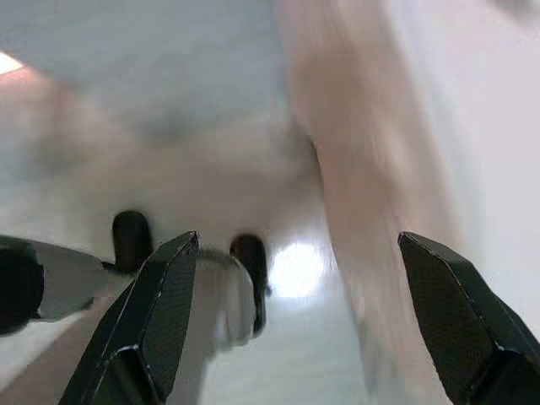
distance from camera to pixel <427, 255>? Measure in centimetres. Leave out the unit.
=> 9.6
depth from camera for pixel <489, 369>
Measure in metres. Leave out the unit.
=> 0.069
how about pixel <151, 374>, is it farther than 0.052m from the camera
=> yes
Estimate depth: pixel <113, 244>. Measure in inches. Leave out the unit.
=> 24.7
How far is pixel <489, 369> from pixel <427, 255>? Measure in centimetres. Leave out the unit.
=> 3.3
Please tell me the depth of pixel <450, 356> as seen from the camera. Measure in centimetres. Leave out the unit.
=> 8.2
